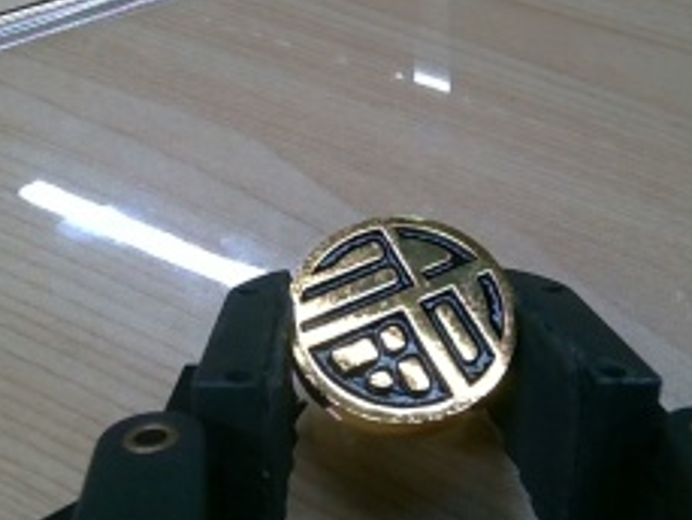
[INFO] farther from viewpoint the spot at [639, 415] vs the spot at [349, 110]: spot at [349, 110]
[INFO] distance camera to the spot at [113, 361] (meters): 0.121
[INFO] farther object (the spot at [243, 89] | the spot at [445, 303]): spot at [243, 89]
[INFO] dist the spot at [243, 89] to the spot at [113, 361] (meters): 0.071
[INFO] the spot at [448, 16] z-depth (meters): 0.166
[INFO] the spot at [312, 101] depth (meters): 0.153
